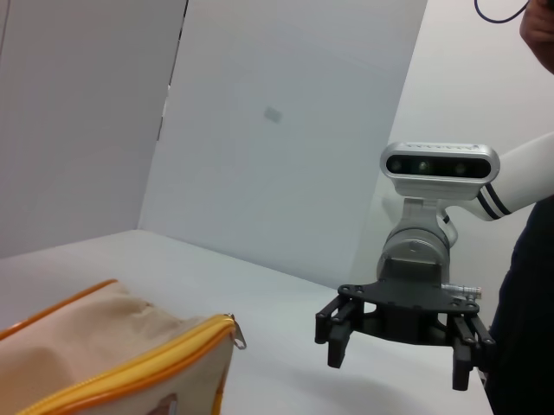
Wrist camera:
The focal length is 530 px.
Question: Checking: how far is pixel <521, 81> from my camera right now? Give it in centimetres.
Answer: 153.4 centimetres.

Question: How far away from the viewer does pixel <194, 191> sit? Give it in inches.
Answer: 38.8 inches.

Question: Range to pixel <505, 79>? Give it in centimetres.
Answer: 153.5 centimetres.

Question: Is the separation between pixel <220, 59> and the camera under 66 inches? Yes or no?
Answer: Yes.

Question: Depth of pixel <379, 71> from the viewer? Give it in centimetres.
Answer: 89.5 centimetres.

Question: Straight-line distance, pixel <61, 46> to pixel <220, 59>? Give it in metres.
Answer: 0.339 metres.

